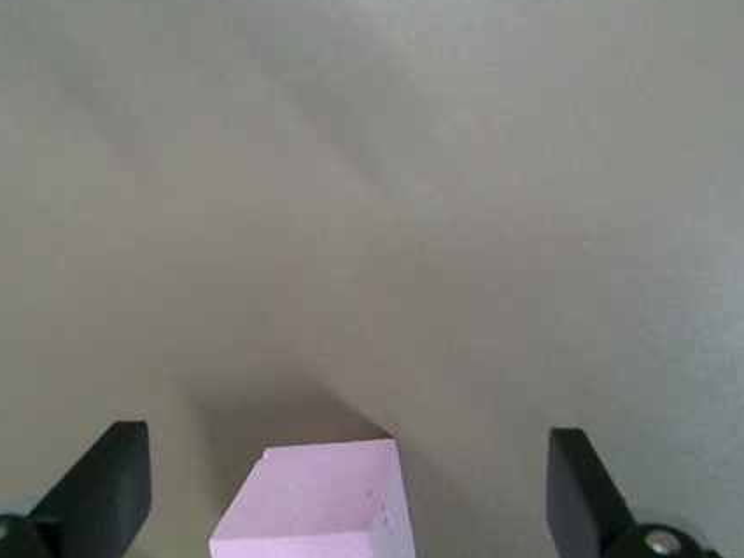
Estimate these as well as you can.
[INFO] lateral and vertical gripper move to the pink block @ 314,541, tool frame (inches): left 0.7 / down 2.5
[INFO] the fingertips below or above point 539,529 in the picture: above
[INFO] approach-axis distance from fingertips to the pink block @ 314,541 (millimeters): 69
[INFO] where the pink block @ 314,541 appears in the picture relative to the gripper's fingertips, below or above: below
